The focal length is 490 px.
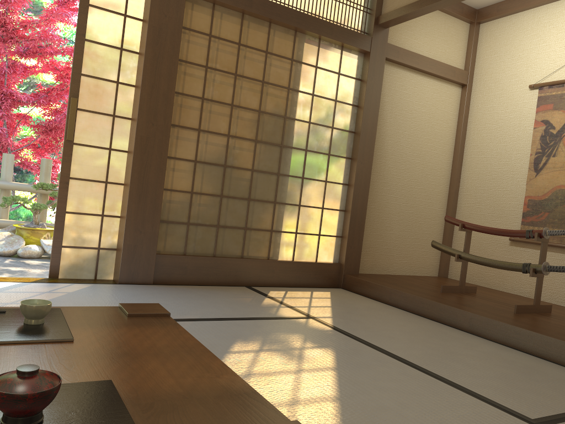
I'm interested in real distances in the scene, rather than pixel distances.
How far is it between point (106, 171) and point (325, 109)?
1993mm

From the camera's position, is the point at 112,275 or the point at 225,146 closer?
the point at 112,275

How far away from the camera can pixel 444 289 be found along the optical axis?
4.17 metres

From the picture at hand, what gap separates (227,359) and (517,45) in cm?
437

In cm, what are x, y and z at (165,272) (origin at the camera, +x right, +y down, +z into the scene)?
(-91, 47, 379)

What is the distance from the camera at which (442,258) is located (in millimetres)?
5320

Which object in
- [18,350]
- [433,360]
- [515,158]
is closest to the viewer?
[18,350]

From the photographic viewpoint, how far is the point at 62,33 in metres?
9.02

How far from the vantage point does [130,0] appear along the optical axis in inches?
144

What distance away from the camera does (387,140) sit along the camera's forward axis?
4.84 metres

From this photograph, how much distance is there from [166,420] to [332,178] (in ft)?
12.7

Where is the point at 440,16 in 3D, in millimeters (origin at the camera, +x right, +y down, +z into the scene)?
(1640, -2029, 5076)

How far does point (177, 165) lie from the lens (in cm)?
382

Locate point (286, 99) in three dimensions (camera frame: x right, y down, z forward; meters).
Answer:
(0.04, -0.98, 4.26)

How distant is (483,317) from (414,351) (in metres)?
0.87

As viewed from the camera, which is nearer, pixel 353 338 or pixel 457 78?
pixel 353 338

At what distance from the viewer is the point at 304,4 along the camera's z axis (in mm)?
4275

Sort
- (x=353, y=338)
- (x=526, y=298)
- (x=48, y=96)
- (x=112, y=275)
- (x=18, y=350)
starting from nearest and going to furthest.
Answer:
1. (x=18, y=350)
2. (x=353, y=338)
3. (x=112, y=275)
4. (x=526, y=298)
5. (x=48, y=96)

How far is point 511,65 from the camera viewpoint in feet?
16.1

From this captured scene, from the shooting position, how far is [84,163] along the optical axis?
11.8ft

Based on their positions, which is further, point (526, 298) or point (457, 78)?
point (457, 78)

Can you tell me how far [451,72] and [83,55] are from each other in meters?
3.59

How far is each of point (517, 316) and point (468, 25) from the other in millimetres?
3325
